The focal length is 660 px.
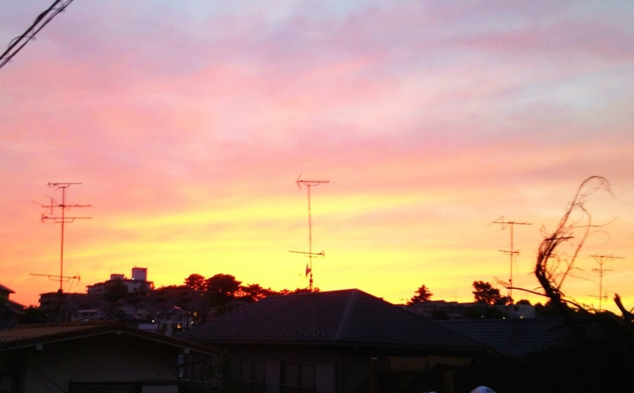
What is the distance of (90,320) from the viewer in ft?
62.5

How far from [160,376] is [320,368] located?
8.15 metres

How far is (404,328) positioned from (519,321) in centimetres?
662

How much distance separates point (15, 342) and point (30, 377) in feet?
4.05

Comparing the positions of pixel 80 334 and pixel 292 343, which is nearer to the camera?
pixel 80 334

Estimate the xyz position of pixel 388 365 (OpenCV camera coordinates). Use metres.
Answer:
(2.01, 4.75, 18.59)

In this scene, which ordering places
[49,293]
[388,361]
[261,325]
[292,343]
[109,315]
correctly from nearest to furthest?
1. [388,361]
2. [292,343]
3. [261,325]
4. [109,315]
5. [49,293]

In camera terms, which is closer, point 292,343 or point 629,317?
point 629,317

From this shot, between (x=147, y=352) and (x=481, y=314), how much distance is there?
4489 cm

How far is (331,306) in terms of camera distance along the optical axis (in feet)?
85.0

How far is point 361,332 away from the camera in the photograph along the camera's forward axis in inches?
910

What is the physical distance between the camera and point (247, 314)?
3158 cm

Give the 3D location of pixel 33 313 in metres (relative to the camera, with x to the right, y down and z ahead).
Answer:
(-18.60, 7.67, 43.50)

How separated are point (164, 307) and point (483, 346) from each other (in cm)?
5933

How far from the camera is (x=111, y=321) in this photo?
16.2 meters

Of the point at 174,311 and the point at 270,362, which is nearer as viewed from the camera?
the point at 270,362

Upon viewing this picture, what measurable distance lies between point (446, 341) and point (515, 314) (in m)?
26.4

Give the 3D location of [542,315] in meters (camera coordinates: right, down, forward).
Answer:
(13.53, 7.16, 39.78)

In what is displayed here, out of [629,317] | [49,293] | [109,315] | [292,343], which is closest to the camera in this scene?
[629,317]

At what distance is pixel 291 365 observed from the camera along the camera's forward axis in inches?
962

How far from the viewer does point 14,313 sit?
138 ft

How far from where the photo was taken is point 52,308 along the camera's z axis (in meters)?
58.5

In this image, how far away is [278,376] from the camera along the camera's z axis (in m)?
25.1
